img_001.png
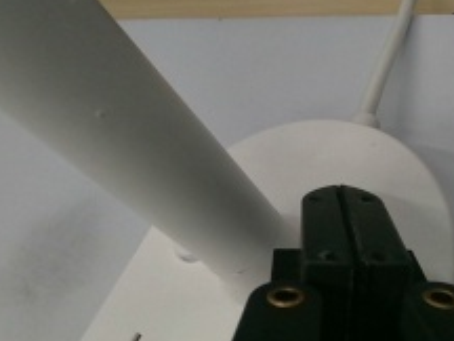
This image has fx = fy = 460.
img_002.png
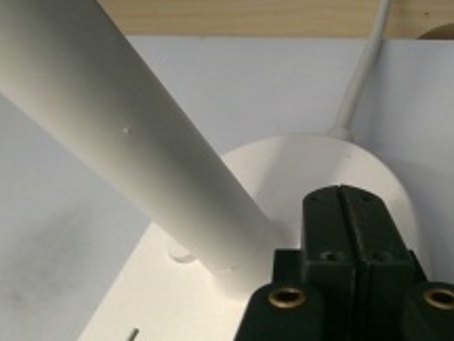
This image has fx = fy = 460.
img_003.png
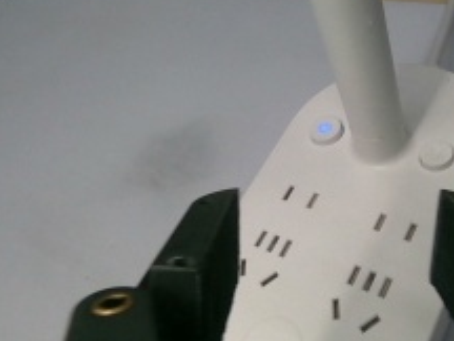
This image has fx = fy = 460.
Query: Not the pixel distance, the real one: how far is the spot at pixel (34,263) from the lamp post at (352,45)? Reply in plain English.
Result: Estimated: 23.1 cm.
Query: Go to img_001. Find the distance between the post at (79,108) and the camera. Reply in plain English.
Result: The camera is 7.0 cm from the post at (79,108).
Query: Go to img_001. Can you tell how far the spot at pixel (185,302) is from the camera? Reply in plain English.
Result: About 13.2 cm from the camera.
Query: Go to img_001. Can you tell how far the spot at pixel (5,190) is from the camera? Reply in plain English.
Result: Approximately 29.0 cm.
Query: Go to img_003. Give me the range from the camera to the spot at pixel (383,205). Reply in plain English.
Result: It's roughly 17.6 cm from the lens.
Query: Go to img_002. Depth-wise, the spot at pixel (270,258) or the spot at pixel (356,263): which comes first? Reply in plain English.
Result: That would be the spot at pixel (356,263).
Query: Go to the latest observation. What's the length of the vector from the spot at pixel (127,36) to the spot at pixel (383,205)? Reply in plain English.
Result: Looks like 29.8 cm.
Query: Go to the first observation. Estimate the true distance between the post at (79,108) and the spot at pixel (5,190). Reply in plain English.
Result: About 24.5 cm, straight-line.
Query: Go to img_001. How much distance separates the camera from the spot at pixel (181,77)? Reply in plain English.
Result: Approximately 26.2 cm.
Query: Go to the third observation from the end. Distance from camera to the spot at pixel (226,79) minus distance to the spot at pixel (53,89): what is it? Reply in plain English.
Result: By about 17.1 cm.
